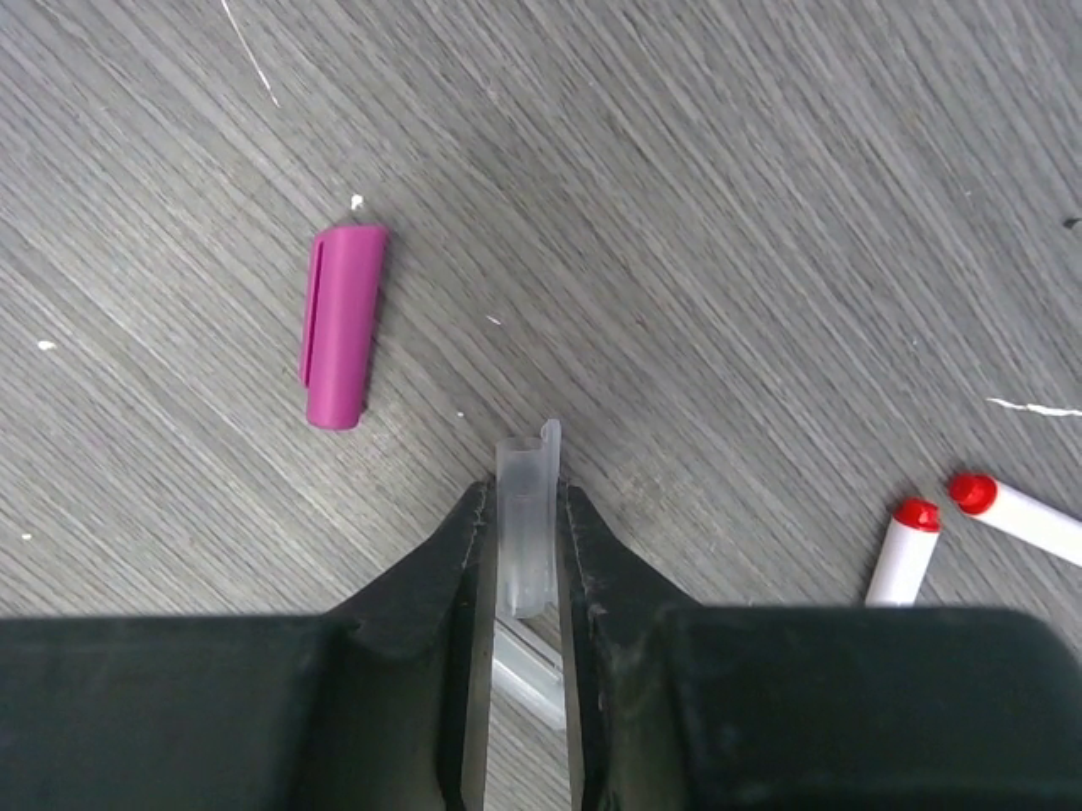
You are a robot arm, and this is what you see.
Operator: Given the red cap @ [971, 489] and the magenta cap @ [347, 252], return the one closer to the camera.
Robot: The magenta cap.
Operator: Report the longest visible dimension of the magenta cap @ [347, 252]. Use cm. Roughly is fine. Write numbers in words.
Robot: Four centimetres.
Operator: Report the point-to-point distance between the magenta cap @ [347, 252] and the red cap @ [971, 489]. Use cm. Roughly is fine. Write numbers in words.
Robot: Fifteen centimetres.
